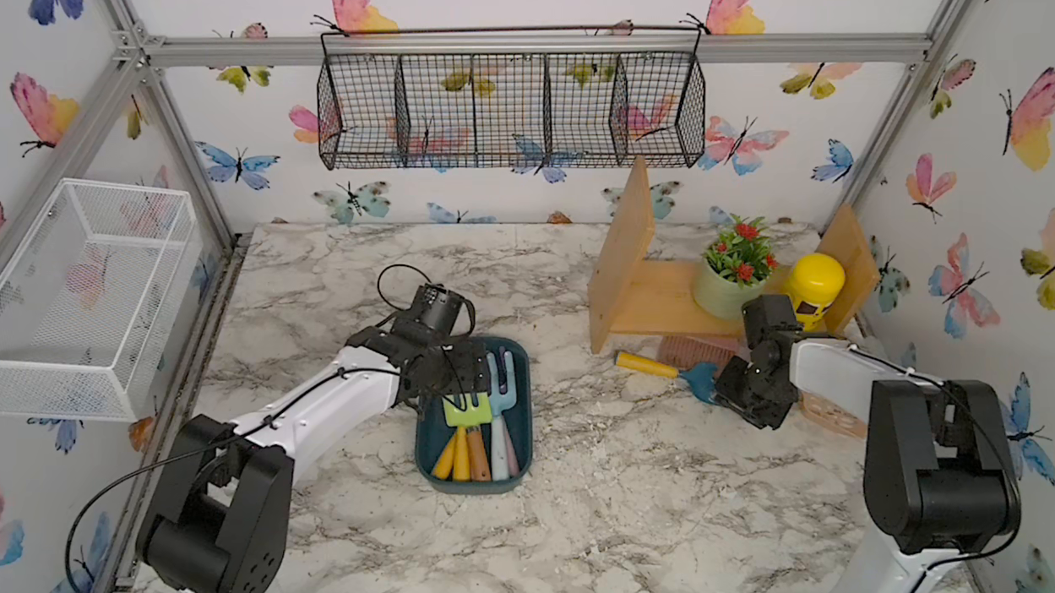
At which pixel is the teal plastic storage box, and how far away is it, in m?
(432, 431), 0.958 m
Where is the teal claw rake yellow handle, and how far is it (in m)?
(461, 441), 0.920 m
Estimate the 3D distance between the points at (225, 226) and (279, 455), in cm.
86.6
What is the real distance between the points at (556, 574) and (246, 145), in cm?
86.2
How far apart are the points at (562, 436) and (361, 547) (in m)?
0.330
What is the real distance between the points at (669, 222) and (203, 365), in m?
0.893
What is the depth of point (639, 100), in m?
1.001
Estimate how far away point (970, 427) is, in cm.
51.7
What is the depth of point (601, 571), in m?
0.849
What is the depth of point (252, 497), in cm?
45.9
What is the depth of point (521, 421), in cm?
94.8
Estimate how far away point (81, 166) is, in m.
0.805
